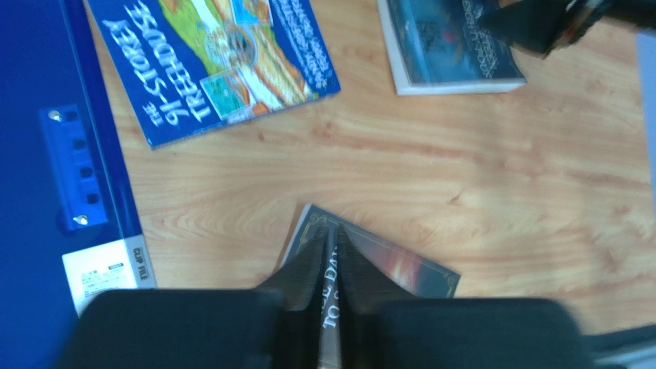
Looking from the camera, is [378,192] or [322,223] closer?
[322,223]

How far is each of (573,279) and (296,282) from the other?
594mm

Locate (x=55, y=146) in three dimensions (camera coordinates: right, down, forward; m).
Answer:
(-0.222, -0.033, 0.262)

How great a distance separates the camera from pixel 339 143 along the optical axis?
0.38 metres

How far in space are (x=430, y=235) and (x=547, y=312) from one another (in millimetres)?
398

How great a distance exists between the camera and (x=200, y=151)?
31.7cm

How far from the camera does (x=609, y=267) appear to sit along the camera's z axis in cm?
55.8

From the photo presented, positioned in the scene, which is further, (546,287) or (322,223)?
(546,287)

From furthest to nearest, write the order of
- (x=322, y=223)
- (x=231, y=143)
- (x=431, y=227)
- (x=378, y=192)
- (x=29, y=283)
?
(x=431, y=227)
(x=378, y=192)
(x=322, y=223)
(x=231, y=143)
(x=29, y=283)

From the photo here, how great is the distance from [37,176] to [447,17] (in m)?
0.48

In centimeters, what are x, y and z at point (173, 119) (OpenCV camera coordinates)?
(-13.8, -6.0, 28.8)

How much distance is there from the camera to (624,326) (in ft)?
1.83

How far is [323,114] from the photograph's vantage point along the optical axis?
14.71 inches

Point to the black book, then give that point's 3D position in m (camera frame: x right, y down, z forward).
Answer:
(408, 269), at (0.088, 0.095, 0.388)

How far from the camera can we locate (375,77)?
409mm

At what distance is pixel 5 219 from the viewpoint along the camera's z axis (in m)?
0.25

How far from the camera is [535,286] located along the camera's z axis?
1.578 ft

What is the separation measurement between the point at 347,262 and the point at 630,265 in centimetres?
72.5
